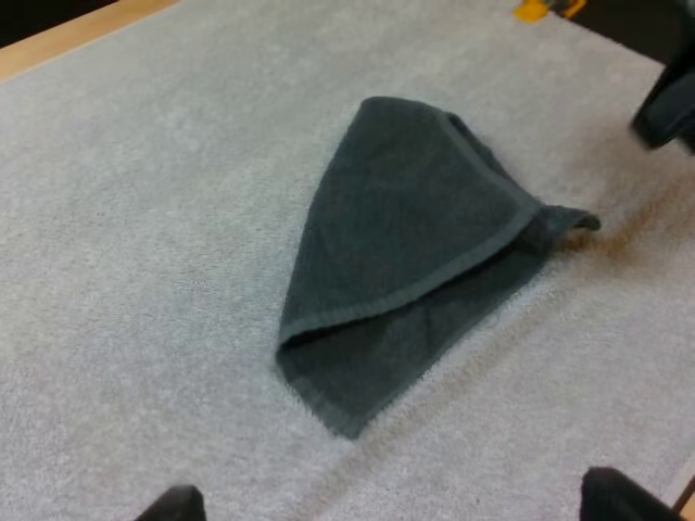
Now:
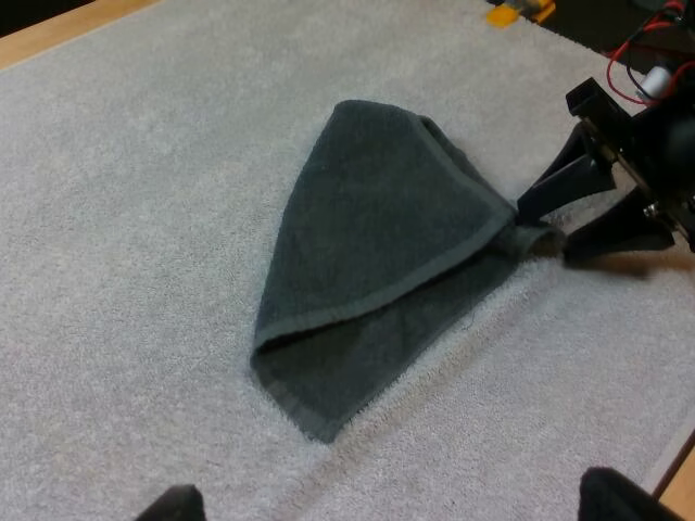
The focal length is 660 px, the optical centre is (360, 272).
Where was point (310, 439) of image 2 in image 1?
[334, 434]
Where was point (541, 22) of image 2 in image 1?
[570, 16]
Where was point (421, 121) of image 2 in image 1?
[448, 117]
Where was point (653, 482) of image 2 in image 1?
[681, 483]
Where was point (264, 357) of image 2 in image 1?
[289, 353]
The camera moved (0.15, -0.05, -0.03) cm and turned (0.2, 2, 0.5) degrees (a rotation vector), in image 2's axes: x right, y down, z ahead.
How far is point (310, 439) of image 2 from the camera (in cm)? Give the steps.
Match in image 1: (334, 434)
Lens distortion: small
With the camera's turn undone = (334, 434) rotated by (-0.2, -2, -0.5) degrees = (312, 437)
Shift in x = 312 - 310 = 2 px, too small to triangulate
Depth ≈ 39.0 cm
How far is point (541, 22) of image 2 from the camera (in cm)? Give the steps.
Match in image 1: (570, 16)
Lens distortion: small
With the camera's turn undone = (570, 16) rotated by (-0.2, -2, -0.5) degrees = (542, 20)
Shift in y = 20 - 22 = -2 px, too small to triangulate
Depth ≈ 68.3 cm
